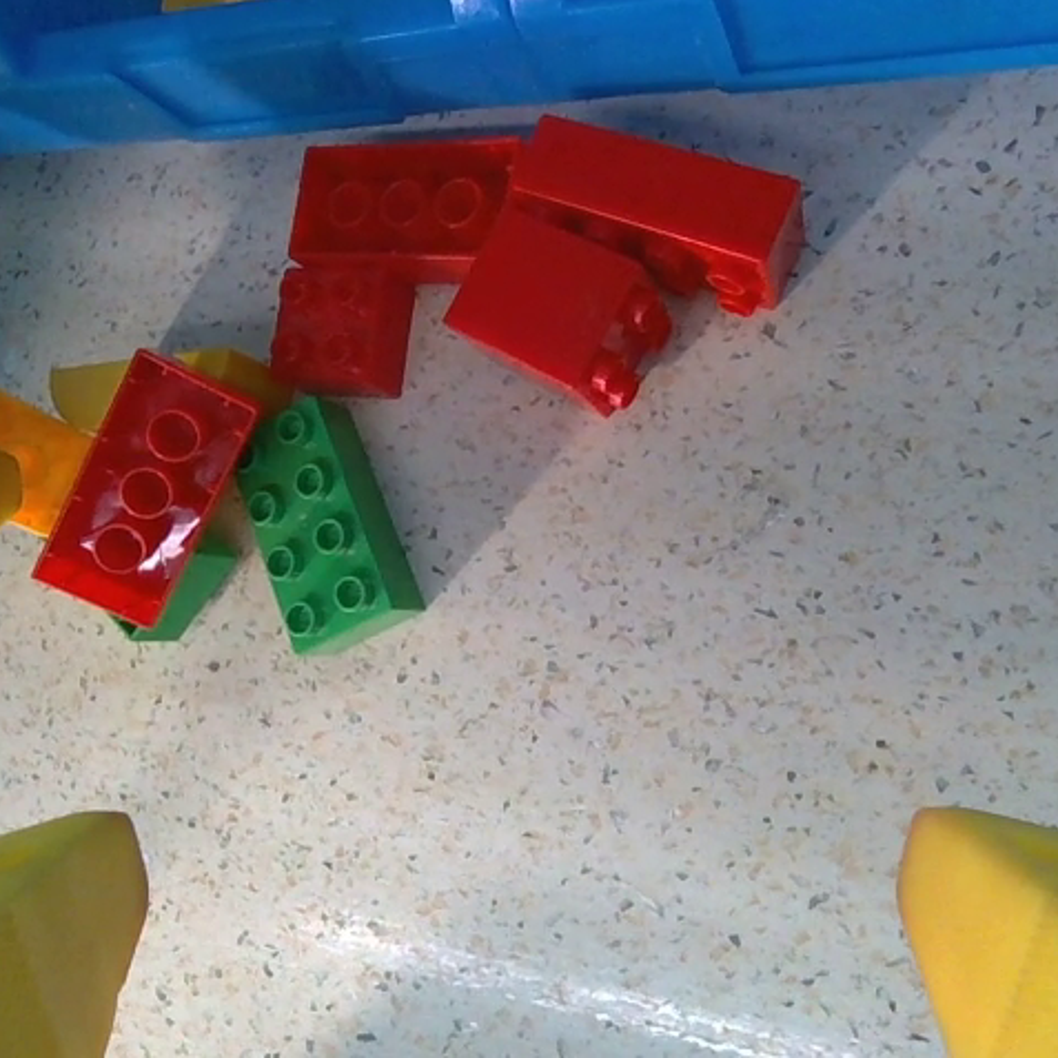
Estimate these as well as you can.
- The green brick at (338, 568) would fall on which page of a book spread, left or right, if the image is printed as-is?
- left
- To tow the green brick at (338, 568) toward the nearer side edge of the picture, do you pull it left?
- yes
